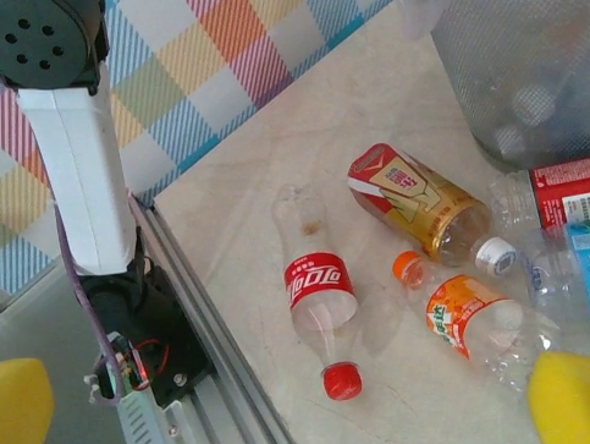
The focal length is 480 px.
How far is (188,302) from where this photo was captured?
0.585 metres

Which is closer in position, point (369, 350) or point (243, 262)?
point (369, 350)

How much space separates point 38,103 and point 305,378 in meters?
0.322

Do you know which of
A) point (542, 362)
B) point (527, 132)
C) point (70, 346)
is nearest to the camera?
point (542, 362)

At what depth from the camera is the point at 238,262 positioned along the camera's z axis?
0.588 metres

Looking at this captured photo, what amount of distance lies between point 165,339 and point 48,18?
35.9 centimetres

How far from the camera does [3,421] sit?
7.9 centimetres

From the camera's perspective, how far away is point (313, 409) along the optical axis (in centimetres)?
42.9

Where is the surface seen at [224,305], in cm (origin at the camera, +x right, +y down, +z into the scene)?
(-8.2, 9.5, 55.6)

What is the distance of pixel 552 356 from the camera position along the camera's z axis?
9.0cm

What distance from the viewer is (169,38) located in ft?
2.361

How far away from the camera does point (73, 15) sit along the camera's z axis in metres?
0.286

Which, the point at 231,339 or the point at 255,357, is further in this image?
the point at 231,339

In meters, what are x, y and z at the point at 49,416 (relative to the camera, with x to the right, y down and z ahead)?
(-0.049, 0.039, 0.096)

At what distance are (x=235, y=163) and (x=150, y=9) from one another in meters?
0.259

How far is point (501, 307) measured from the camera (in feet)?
1.151

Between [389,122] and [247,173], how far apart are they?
0.213 metres

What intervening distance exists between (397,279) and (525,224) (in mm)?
122

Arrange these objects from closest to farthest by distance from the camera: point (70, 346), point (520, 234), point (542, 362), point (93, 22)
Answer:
point (542, 362)
point (93, 22)
point (520, 234)
point (70, 346)

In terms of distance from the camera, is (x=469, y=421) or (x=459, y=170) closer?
(x=469, y=421)

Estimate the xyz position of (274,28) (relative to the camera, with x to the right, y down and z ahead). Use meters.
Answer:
(-0.035, -0.328, 0.799)

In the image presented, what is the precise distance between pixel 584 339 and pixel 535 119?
0.177 meters

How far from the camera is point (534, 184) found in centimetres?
39.2
